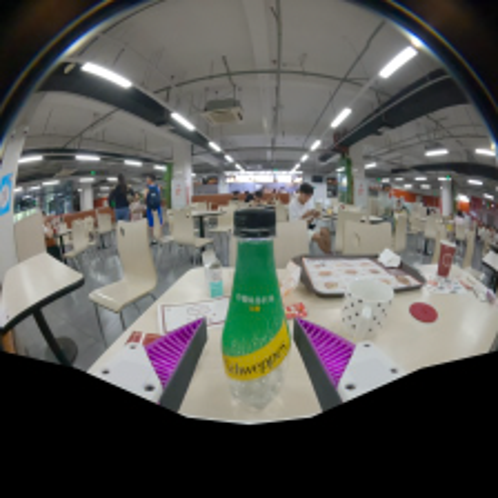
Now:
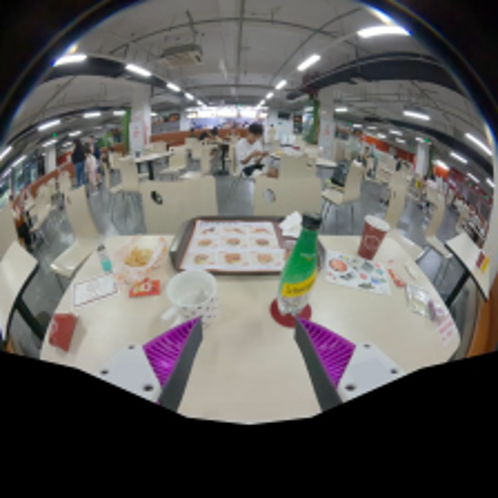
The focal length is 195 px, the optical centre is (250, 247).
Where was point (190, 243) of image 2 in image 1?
[309, 274]
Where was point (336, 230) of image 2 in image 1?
hidden
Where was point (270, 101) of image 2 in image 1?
[304, 164]
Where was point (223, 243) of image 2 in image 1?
[343, 273]
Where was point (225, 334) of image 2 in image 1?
[396, 336]
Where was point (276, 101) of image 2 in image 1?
[310, 164]
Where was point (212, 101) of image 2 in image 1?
[249, 165]
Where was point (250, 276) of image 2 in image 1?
hidden
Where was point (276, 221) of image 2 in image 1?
[373, 257]
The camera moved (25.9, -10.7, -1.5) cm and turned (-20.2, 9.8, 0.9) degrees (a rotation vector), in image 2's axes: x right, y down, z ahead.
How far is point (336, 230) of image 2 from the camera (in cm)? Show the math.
Same point in image 1: hidden, so can't triangulate
Depth by eye ≈ 230.7 cm
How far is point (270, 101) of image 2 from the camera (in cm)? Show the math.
Same point in image 1: (304, 164)
Lens distortion: too large to triangulate
Depth by eye ≈ 575.0 cm
